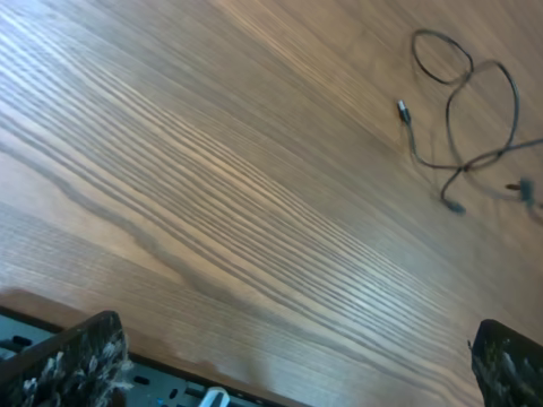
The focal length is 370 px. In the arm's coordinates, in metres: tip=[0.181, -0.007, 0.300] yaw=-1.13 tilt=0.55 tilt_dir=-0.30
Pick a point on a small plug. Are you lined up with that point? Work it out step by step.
Small plug: at (405, 117)
Where the gripper would land: (187, 219)
Offset right in the image ~ 0.278 m
Offset up in the image ~ 0.128 m
Image right, in the arm's axes = (cos(yaw), sin(yaw)) = (cos(-1.13), sin(-1.13)) = (0.427, -0.904)
Image up, in the arm's axes = (-sin(yaw), cos(yaw)) = (0.904, 0.427)
Move = offset right * image right + offset up * image up = 0.278 * (0.427, -0.904) + 0.128 * (0.904, 0.427) = (0.234, -0.197) m
Target = tip + move = (0.181, -0.007) + (0.234, -0.197) = (0.415, -0.204) m
Distance to move = sqrt(0.234**2 + (-0.197)**2) = 0.306 m
Lined up (within 0.02 m)? 0.306 >= 0.02, so no
